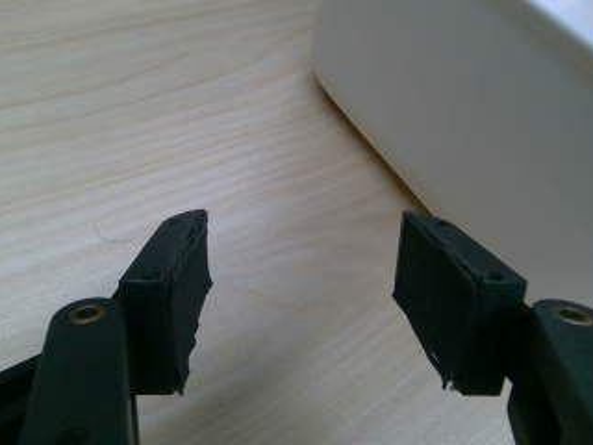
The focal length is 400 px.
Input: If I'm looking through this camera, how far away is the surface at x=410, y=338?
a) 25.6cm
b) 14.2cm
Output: b)
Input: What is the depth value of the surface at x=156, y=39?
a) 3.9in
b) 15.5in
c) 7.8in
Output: c)
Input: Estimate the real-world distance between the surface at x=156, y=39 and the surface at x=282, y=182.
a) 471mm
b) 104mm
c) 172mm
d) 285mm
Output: b)
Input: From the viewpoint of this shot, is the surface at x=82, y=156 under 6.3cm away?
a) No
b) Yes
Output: a)
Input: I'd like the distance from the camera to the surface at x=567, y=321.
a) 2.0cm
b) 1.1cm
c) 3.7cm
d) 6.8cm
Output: d)
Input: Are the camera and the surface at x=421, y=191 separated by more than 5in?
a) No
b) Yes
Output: b)
